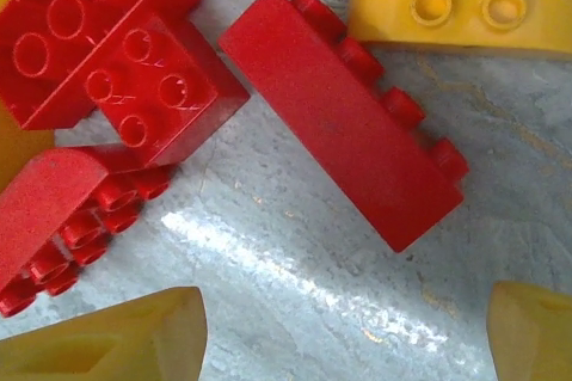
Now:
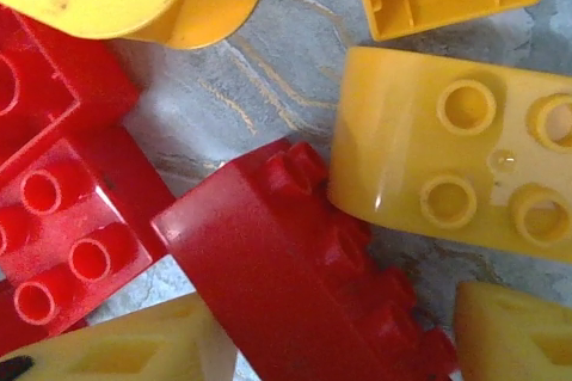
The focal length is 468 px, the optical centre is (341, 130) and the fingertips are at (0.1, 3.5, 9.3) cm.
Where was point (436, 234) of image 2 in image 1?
[424, 36]
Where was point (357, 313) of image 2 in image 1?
[375, 96]
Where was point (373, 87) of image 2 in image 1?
out of view
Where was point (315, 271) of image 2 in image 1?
[339, 59]
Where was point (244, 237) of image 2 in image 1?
[284, 35]
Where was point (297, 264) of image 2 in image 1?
[325, 54]
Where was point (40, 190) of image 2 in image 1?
[136, 47]
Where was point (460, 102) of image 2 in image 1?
out of view
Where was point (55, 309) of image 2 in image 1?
[148, 136]
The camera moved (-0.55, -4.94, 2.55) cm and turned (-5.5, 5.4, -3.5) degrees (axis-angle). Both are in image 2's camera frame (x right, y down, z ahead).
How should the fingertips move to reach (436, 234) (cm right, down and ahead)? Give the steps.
In image 1: (424, 36)
Lens distortion: small
Without the rotation = (424, 36) rotated by (5.5, -5.4, 3.5) degrees = (388, -6)
Shift in y = -6 - 234 = -240 px
Pixels from centre = -6 - 130 = -136 px
Depth = (focal length * move down - pixels from centre * move ahead) / shift = (468 * (-4.94) - (-136) * 2.55) / (-240) = (-2311.92 - (-346.8)) / (-240) = -1965.12 / (-240) = 8.2 cm
Right of the camera = (x - centre x) * depth / focal length = (436 - 341) * 8.2 / 468 = 1.7 cm
Down from the camera = (y - centre y) * depth / focal length = (234 - 130) * 8.2 / 468 = 1.8 cm
From the fingertips = (right, down, depth) - fingertips = (1.7, 1.8, 8.2) - (0.1, 3.5, 9.3) = (1.6, -1.7, -1.1) cm
Is that point where the fingertips would close? no
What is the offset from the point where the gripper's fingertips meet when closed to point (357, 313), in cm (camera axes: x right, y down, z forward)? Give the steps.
In image 1: (375, 96)
Lens distortion: small
Without the rotation = (375, 96) rotated by (5.5, -5.4, 3.5) degrees = (334, 51)
Shift in y = 51 - 313 = -262 px
Pixels from centre = 51 - 130 = -79 px
Depth = (focal length * move down - pixels from centre * move ahead) / shift = (468 * (-4.94) - (-79) * 2.55) / (-262) = (-2311.92 - (-201.45)) / (-262) = -2110.47 / (-262) = 8.1 cm
Right of the camera = (x - centre x) * depth / focal length = (357 - 341) * 8.1 / 468 = 0.3 cm
Down from the camera = (y - centre y) * depth / focal length = (313 - 130) * 8.1 / 468 = 3.2 cm
From the fingertips = (right, down, depth) - fingertips = (0.3, 3.2, 8.1) - (0.1, 3.5, 9.3) = (0.2, -0.3, -1.2) cm
Is that point where the fingertips would close? yes
